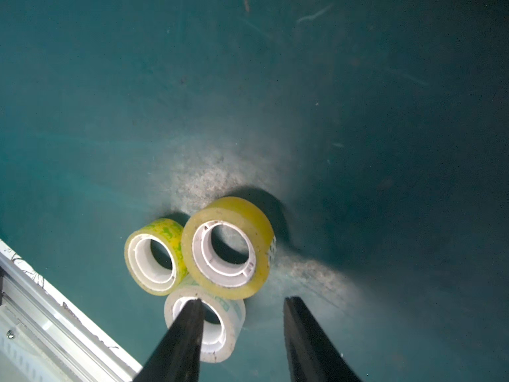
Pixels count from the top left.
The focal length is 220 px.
The real-world width of the yellowish roll @ (230, 280) is close to 4.9 cm.
